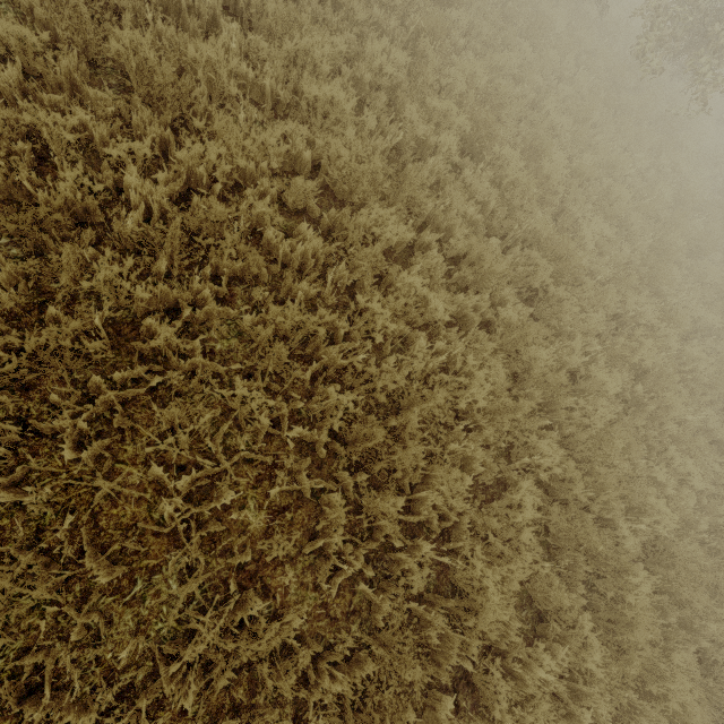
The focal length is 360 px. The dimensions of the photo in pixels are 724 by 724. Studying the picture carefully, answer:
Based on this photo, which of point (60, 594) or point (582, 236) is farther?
point (582, 236)

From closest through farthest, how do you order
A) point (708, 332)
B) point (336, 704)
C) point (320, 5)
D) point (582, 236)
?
1. point (336, 704)
2. point (320, 5)
3. point (582, 236)
4. point (708, 332)

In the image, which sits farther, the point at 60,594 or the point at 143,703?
the point at 60,594

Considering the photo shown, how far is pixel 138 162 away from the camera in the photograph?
3.46 m

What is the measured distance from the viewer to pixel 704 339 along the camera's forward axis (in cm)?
771

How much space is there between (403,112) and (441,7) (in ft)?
12.8

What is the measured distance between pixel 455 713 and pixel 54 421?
4207mm

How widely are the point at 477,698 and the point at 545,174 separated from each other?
740cm

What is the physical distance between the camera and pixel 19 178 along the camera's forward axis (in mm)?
2812

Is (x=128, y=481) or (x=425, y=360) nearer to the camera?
(x=128, y=481)

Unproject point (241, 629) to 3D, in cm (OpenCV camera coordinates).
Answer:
(-94, 209, 282)

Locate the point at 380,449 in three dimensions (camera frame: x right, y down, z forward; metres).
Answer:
(0.19, 0.88, 3.62)

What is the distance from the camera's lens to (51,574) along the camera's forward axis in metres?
2.36

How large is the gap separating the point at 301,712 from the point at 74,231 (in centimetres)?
432

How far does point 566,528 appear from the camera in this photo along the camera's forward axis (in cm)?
403

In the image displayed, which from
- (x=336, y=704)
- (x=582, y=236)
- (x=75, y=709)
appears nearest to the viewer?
(x=75, y=709)

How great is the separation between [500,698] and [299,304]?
13.5ft

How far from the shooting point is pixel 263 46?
4473 mm

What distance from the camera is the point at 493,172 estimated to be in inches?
239

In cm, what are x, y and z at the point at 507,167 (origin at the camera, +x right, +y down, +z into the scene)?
(244, -326, 607)

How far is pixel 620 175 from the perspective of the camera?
8477mm

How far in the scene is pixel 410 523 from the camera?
12.2 ft

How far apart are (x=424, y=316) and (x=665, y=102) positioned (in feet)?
46.6
